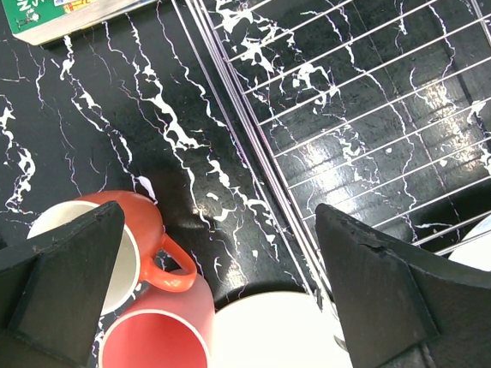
How far does the salmon-pink cup near 163,331 sit from the gripper fingertips in cm? Round it. Say it as you would aloud.
Twenty-one centimetres.
From fingertips to the handle, what's the distance in cm? Round it. Say it as you would aloud.
Eleven centimetres.
